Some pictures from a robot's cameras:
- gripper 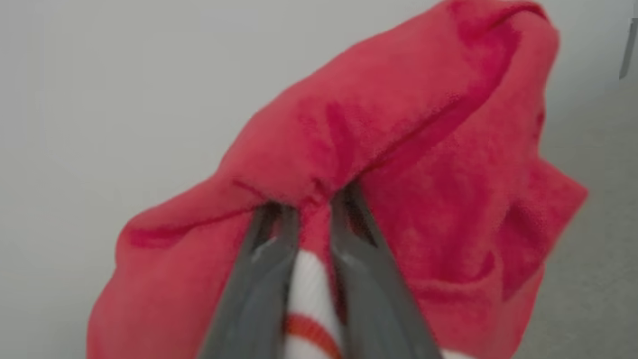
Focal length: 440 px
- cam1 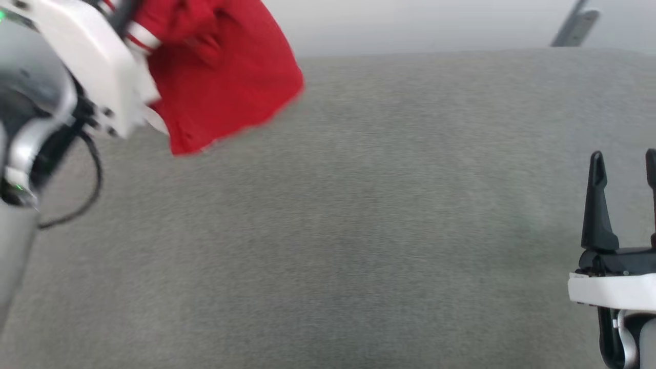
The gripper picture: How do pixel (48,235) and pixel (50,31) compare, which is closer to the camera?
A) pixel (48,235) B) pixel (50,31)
B) pixel (50,31)
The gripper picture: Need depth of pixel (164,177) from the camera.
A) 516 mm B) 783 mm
A) 516 mm
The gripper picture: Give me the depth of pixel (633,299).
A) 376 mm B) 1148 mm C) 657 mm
A) 376 mm
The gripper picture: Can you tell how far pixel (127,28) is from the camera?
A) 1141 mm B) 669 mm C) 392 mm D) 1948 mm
C) 392 mm
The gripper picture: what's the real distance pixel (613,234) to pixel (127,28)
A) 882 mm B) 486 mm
B) 486 mm
